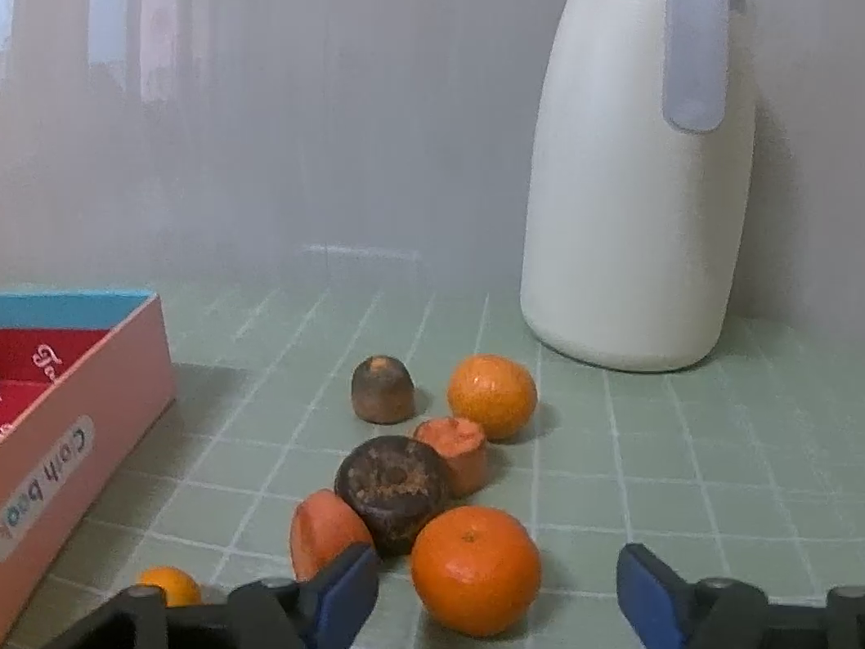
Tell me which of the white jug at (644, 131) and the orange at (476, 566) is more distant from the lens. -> the white jug
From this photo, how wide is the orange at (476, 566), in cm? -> 3.7 cm
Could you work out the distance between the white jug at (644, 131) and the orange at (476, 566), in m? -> 0.226 m
